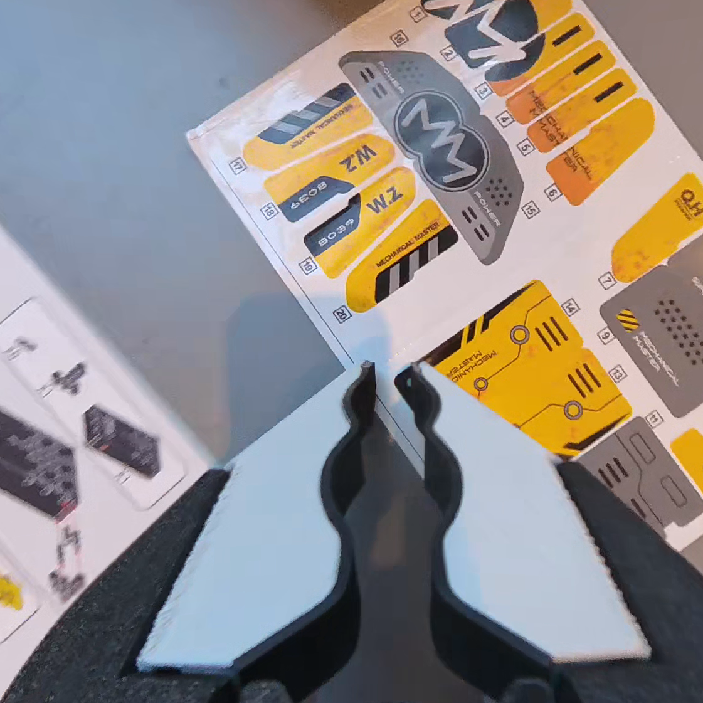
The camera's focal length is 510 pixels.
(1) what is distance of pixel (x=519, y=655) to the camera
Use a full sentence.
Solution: Pixel (x=519, y=655) sits 0.058 metres from the camera.
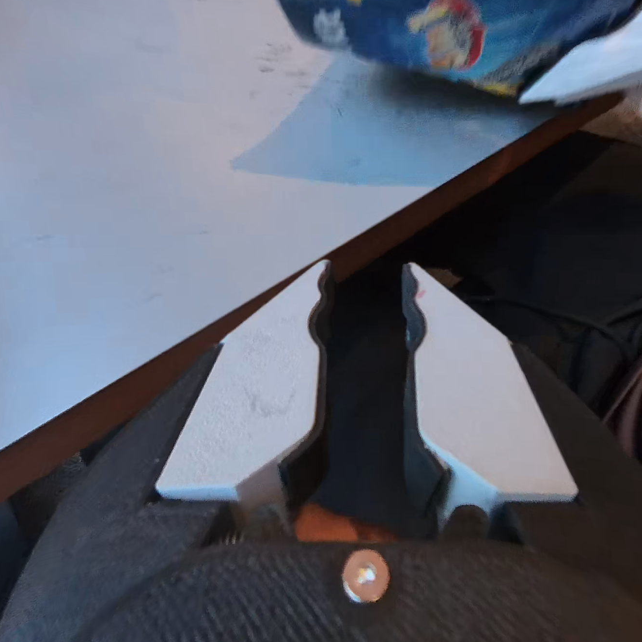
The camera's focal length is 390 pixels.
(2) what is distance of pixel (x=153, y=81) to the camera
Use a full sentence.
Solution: Pixel (x=153, y=81) sits 0.186 metres from the camera.
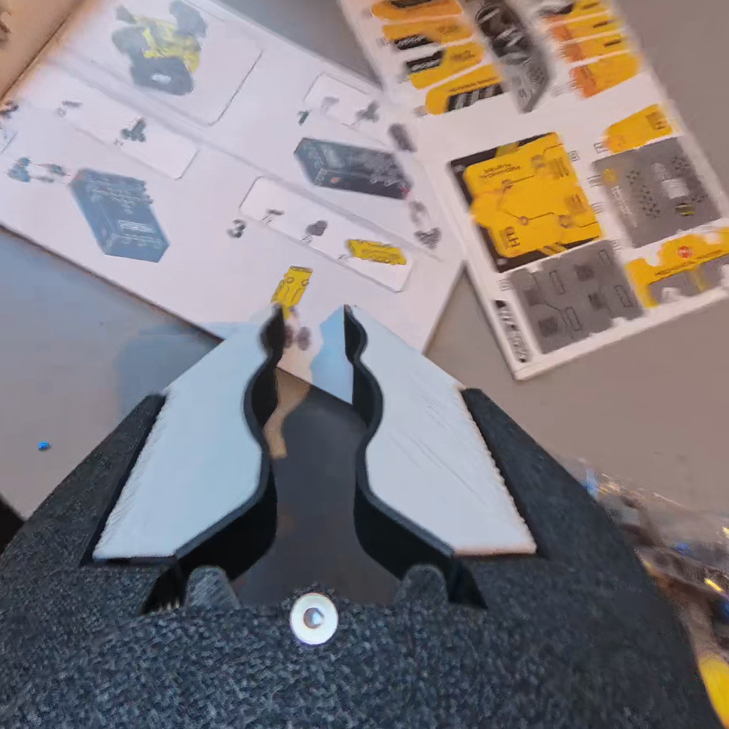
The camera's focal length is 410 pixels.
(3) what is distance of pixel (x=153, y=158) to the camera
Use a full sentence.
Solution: Pixel (x=153, y=158) sits 0.152 metres from the camera.
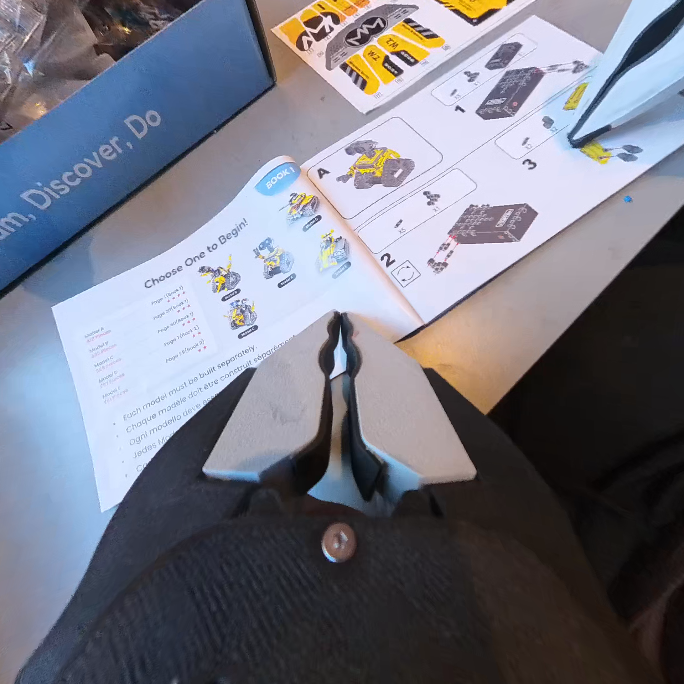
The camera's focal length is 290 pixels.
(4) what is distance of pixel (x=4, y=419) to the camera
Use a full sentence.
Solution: Pixel (x=4, y=419) sits 0.168 metres from the camera.
